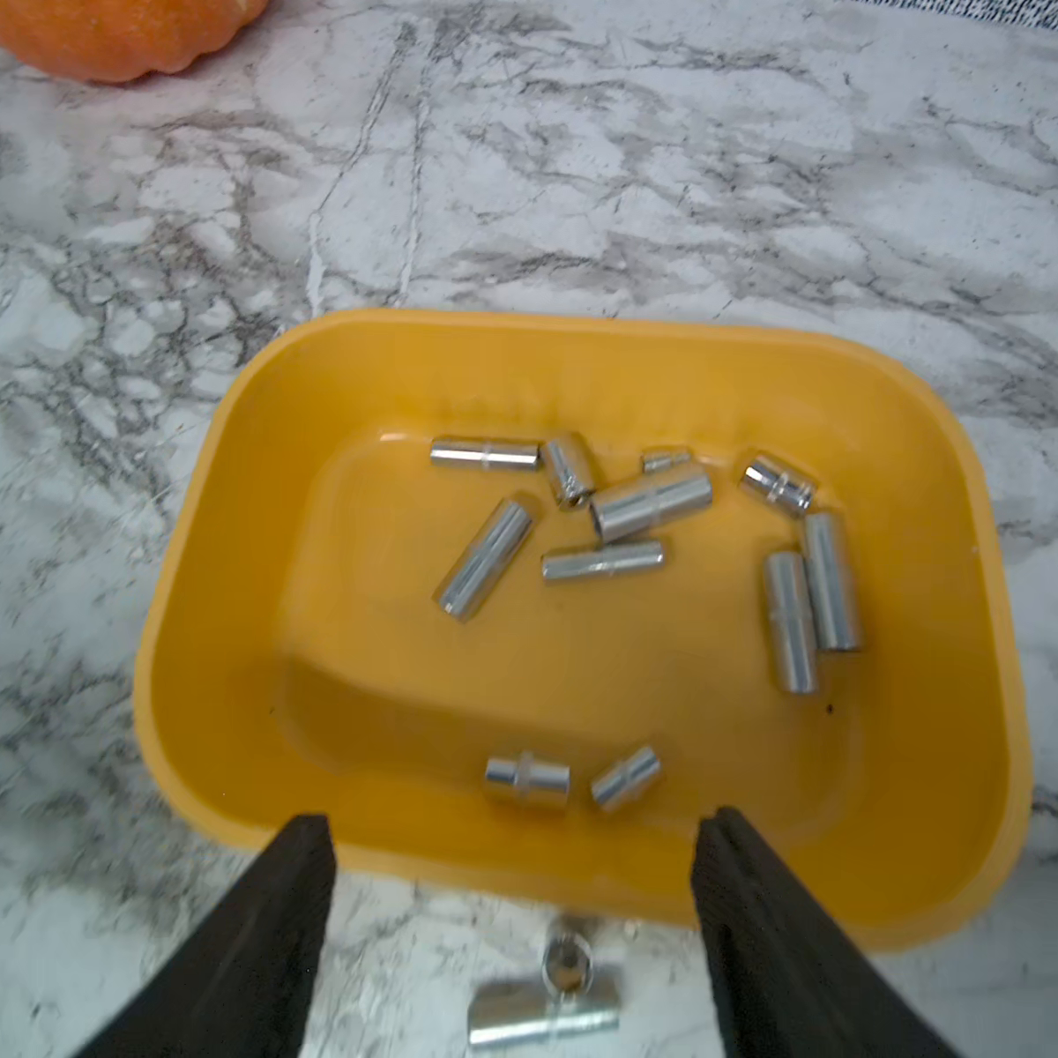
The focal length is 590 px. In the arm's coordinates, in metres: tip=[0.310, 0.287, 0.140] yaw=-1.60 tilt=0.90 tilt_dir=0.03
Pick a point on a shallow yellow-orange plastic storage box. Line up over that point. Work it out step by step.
Shallow yellow-orange plastic storage box: at (321, 696)
Where the gripper would land: (546, 832)
Error right in the picture ≈ -0.087 m
Error up in the picture ≈ 0.043 m
Picture right, in the arm's axes = (cos(yaw), sin(yaw)) = (cos(-1.60), sin(-1.60)) = (-0.029, -1.000)
Picture up, in the arm's axes = (-sin(yaw), cos(yaw)) = (1.000, -0.029)
Move = error right · picture right + error up · picture up = -0.087 · (-0.029, -1.000) + 0.043 · (1.000, -0.029) = (0.046, 0.086) m
Target = tip + move = (0.310, 0.287) + (0.046, 0.086) = (0.356, 0.373) m
Length of the move = √(0.046² + 0.086²) = 0.098 m
Already lined up (within 0.02 m)? 0.098 ≥ 0.02, so no
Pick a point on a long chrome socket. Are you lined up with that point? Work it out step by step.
Long chrome socket: at (497, 541)
Where the gripper would land: (546, 832)
Error right in the picture ≈ -0.018 m
Error up in the picture ≈ 0.097 m
Picture right, in the arm's axes = (cos(yaw), sin(yaw)) = (cos(-1.60), sin(-1.60)) = (-0.029, -1.000)
Picture up, in the arm's axes = (-sin(yaw), cos(yaw)) = (1.000, -0.029)
Move = error right · picture right + error up · picture up = -0.018 · (-0.029, -1.000) + 0.097 · (1.000, -0.029) = (0.098, 0.015) m
Target = tip + move = (0.310, 0.287) + (0.098, 0.015) = (0.408, 0.302) m
Length of the move = √(0.098² + 0.015²) = 0.099 m
Lined up (within 0.02 m)? 0.099 ≥ 0.02, so no
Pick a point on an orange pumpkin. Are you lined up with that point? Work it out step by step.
Orange pumpkin: at (74, 38)
Where the gripper would land: (546, 832)
Error right in the picture ≈ -0.248 m
Error up in the picture ≈ 0.358 m
Picture right, in the arm's axes = (cos(yaw), sin(yaw)) = (cos(-1.60), sin(-1.60)) = (-0.029, -1.000)
Picture up, in the arm's axes = (-sin(yaw), cos(yaw)) = (1.000, -0.029)
Move = error right · picture right + error up · picture up = -0.248 · (-0.029, -1.000) + 0.358 · (1.000, -0.029) = (0.365, 0.238) m
Target = tip + move = (0.310, 0.287) + (0.365, 0.238) = (0.675, 0.525) m
Length of the move = √(0.365² + 0.238²) = 0.436 m
Lined up (within 0.02 m)? 0.436 ≥ 0.02, so no
